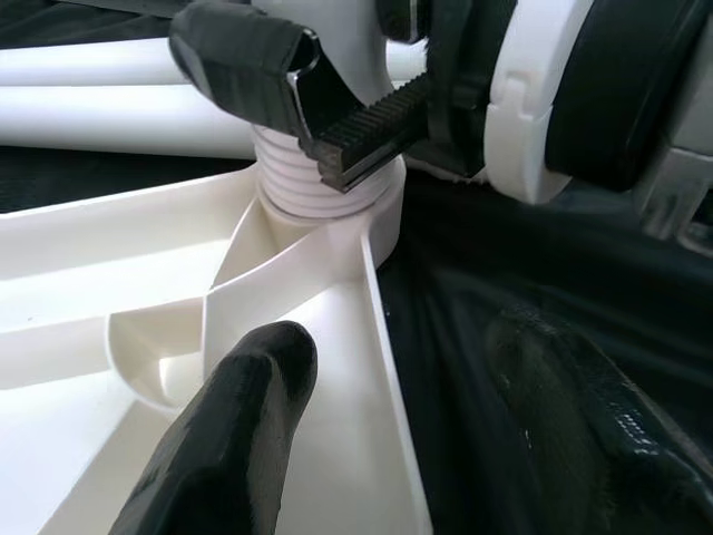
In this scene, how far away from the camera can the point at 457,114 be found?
9.7 cm

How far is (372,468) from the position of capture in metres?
0.14

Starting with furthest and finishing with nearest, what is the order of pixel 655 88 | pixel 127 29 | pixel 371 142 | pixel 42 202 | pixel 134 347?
1. pixel 127 29
2. pixel 42 202
3. pixel 134 347
4. pixel 371 142
5. pixel 655 88

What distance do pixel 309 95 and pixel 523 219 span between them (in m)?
0.13

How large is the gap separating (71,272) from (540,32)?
19.8 centimetres

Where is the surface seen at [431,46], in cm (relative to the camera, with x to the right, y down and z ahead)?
(1.4, -4.5, 9.2)

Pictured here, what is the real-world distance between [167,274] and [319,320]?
0.07 m

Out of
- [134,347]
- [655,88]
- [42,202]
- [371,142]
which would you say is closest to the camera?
[655,88]

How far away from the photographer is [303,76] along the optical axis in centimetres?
8.8

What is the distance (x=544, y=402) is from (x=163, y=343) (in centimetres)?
12.7

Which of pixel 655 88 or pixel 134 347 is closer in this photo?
pixel 655 88

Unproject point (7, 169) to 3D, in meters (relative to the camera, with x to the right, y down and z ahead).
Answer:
(-0.181, -0.050, 0.229)

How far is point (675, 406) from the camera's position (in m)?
0.14

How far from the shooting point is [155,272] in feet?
0.62

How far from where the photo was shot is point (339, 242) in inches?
6.54

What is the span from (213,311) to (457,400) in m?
0.09

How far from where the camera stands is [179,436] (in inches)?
2.48

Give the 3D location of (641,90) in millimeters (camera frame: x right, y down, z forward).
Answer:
(48, -30, 77)

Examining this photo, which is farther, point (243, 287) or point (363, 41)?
point (243, 287)

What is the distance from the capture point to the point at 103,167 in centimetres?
22.8

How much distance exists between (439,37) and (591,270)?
123mm

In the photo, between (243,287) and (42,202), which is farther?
(42,202)

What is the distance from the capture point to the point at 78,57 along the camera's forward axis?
0.24 meters
